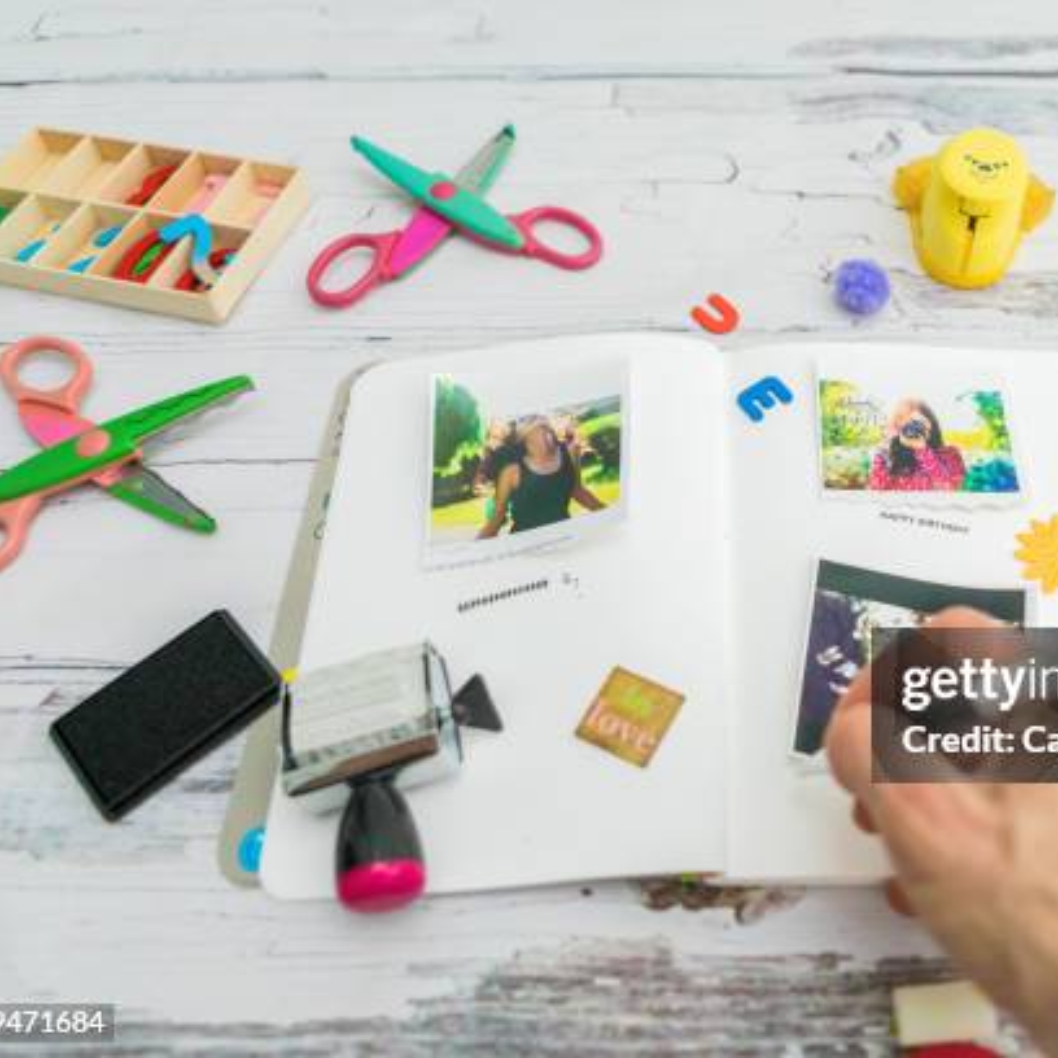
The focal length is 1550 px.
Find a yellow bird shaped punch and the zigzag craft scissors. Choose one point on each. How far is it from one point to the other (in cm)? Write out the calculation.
Yellow bird shaped punch: pixel (971, 206), depth ~ 66.3 cm
Zigzag craft scissors: pixel (444, 219), depth ~ 71.9 cm
Difference in the image plane ~ 23.6 cm
Depth difference = 71.9 - 66.3 = 5.6 cm
Straight-line distance = sqrt(difference in the image plane**2 + depth difference**2) = sqrt(23.6**2 + 5.6**2) = 24.3 cm
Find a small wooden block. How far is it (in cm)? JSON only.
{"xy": [942, 1015], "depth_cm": 50.5}
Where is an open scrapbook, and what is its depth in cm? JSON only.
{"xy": [683, 584], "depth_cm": 57.8}
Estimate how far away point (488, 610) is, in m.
0.578
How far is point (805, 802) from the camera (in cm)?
53.7
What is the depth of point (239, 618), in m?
0.595
